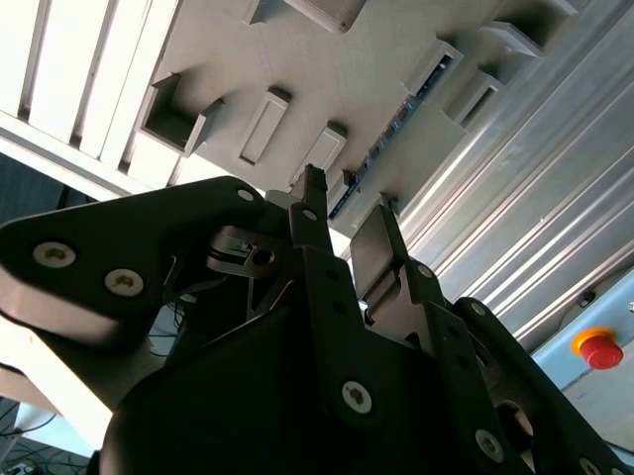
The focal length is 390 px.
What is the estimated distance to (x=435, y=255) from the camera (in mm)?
346

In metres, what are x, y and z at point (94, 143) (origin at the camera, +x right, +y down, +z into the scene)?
(-0.174, -0.071, 0.306)

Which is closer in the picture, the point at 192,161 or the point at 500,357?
the point at 500,357

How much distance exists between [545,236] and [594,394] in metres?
0.18

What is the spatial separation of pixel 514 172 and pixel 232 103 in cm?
21.9

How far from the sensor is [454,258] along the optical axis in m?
0.35

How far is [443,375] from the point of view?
0.268ft

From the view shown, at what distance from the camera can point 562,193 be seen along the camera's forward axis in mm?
309

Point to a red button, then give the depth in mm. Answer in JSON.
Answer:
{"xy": [600, 349], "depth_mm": 325}

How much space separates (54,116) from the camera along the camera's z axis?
0.30m

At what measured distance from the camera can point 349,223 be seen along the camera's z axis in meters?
0.33

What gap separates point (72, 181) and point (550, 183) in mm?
387

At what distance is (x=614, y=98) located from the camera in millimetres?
270

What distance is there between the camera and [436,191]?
0.31m

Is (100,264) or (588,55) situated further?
(588,55)

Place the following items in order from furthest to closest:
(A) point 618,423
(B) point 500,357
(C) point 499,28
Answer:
(A) point 618,423, (C) point 499,28, (B) point 500,357

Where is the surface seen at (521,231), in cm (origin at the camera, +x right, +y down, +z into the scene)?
(17.4, -0.3, 32.9)

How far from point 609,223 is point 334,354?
34.7 centimetres
